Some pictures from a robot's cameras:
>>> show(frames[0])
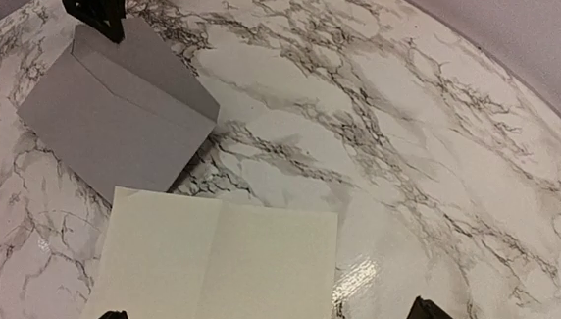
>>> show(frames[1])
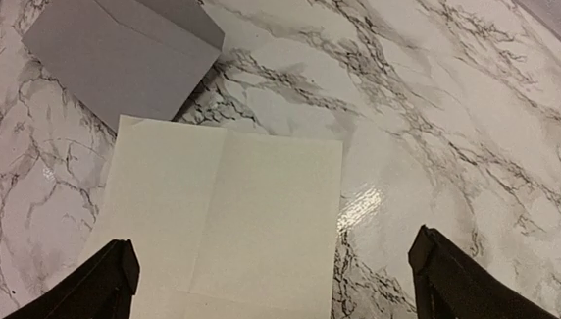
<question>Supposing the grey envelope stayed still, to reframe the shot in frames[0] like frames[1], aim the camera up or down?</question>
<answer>Down</answer>
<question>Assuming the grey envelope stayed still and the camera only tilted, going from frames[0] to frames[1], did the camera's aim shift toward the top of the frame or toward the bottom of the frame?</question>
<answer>Toward the bottom of the frame</answer>
